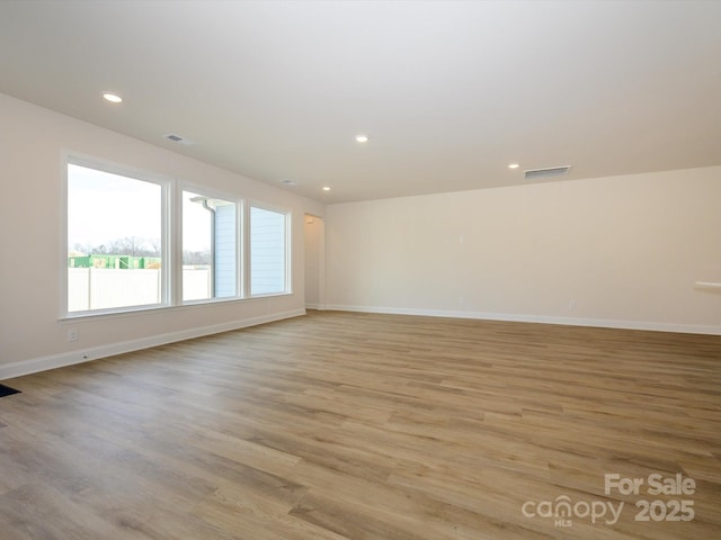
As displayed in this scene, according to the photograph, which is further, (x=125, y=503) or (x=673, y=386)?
(x=673, y=386)

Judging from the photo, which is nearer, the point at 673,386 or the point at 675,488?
the point at 675,488

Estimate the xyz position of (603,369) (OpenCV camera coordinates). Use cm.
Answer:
(248, 102, 315)

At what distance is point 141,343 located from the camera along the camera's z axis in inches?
154

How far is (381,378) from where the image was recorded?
9.43ft

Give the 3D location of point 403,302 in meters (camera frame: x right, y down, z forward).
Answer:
(1.00, 0.74, 7.12)

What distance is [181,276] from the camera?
4.45 m

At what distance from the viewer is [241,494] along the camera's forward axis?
4.53 ft

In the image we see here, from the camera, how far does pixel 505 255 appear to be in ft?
20.5

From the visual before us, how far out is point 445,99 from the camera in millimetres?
2932

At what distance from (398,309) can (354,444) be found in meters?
5.46

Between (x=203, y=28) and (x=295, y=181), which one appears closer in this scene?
(x=203, y=28)

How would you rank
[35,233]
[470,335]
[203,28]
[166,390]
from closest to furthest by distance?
1. [203,28]
2. [166,390]
3. [35,233]
4. [470,335]

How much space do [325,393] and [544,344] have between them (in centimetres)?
325

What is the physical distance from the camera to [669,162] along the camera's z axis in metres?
4.74

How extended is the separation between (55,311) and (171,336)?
1.29 meters

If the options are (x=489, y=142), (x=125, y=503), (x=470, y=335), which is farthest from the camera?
(x=470, y=335)

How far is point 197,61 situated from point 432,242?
5378mm

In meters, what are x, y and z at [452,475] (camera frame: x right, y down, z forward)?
(0.45, 1.01, 1.52)

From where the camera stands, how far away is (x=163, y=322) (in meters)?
4.19

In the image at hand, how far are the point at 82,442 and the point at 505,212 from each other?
22.0 feet

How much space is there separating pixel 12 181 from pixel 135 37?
80.6 inches

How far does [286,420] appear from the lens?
81.1 inches
